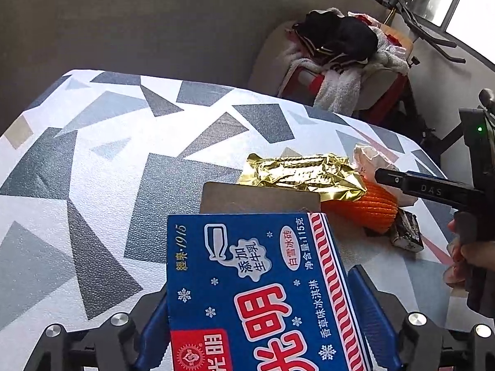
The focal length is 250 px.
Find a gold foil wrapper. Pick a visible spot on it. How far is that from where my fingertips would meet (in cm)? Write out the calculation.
Where the fingertips would meet: at (266, 267), depth: about 13.1 cm
Gold foil wrapper: at (329, 175), depth: about 25.8 cm
Ahead = object depth - fingertip depth = 25.8 - 13.1 = 12.7 cm
Right of the fingertips: about 6.5 cm
Down from the fingertips: about -6.2 cm
Straight-line distance = sqrt(ahead^2 + right^2 + down^2) = sqrt(12.7^2 + 6.5^2 + (-6.2)^2) = 15.6 cm
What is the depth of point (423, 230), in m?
0.35
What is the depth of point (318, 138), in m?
0.44
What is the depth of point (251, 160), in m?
0.32
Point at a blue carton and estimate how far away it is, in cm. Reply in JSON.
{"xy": [263, 320], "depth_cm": 8.9}
